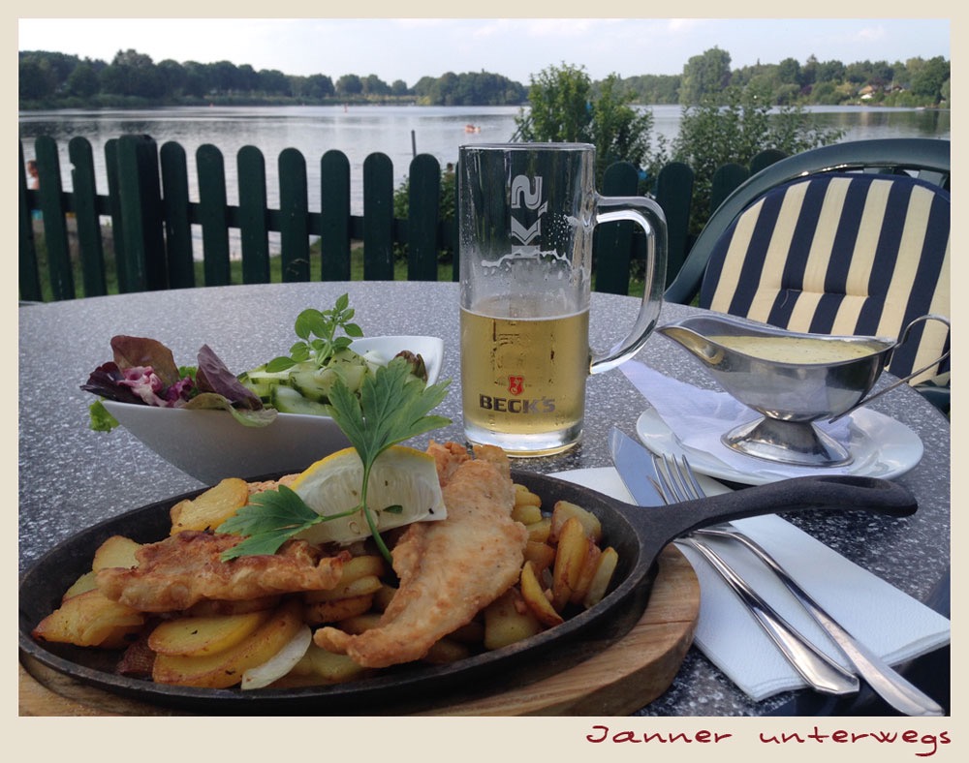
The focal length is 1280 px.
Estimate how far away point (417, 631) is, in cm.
46.9
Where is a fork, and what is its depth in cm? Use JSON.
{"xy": [842, 638], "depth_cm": 51.1}
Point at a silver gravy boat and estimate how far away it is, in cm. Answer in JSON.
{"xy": [790, 381], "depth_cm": 71.2}
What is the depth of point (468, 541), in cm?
51.2
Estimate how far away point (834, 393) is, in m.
0.709
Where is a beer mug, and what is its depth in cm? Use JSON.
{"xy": [537, 291], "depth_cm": 69.9}
